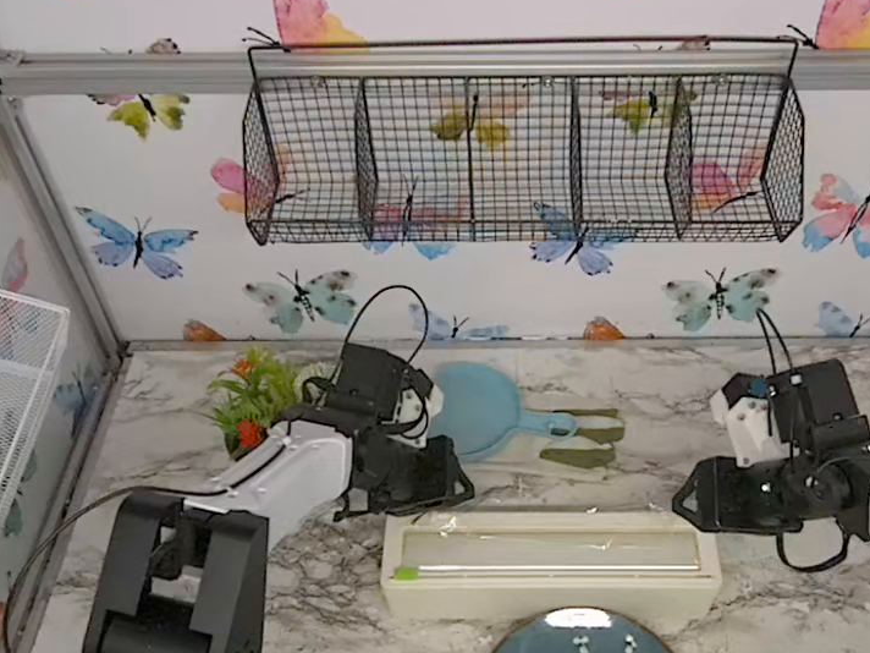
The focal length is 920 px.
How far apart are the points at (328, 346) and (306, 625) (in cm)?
42.3
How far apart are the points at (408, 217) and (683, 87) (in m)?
0.363
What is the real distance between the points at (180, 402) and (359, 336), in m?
0.254
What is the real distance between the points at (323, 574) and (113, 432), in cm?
36.1
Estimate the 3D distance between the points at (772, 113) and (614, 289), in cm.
31.4
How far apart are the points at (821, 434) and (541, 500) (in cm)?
41.7
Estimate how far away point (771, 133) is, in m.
0.987
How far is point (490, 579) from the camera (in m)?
0.932
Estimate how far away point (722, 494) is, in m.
0.817
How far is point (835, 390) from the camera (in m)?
0.733
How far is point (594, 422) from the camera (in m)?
1.143
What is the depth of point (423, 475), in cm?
90.4
